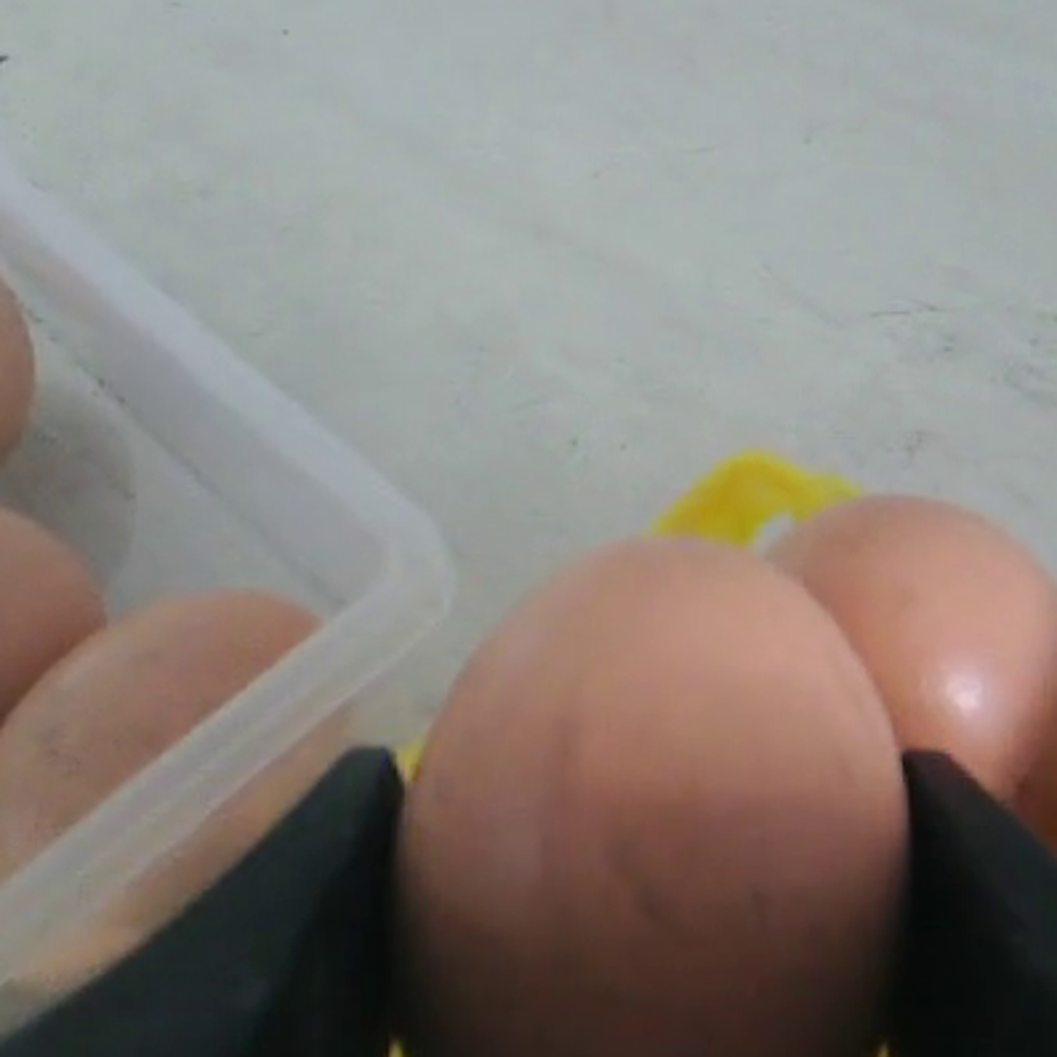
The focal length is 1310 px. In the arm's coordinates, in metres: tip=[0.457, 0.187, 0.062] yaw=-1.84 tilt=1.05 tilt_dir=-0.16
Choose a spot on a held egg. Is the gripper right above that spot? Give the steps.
Held egg: at (650, 842)
Spot straight below the gripper: (648, 841)
Offset right in the image ≈ 0.005 m
Offset up in the image ≈ -0.014 m
Image right, in the arm's axes = (cos(yaw), sin(yaw)) = (cos(-1.84), sin(-1.84)) = (-0.266, -0.964)
Image up, in the arm's axes = (-sin(yaw), cos(yaw)) = (0.964, -0.266)
Move = offset right * image right + offset up * image up = 0.005 * (-0.266, -0.964) + (-0.014) * (0.964, -0.266) = (-0.015, -0.001) m
Goal = tip + move = (0.457, 0.187) + (-0.015, -0.001) = (0.442, 0.186) m
Distance to move = sqrt((-0.015)^2 + (-0.001)^2) = 0.015 m
Lined up (within 0.02 m)? 0.015 < 0.02, so yes
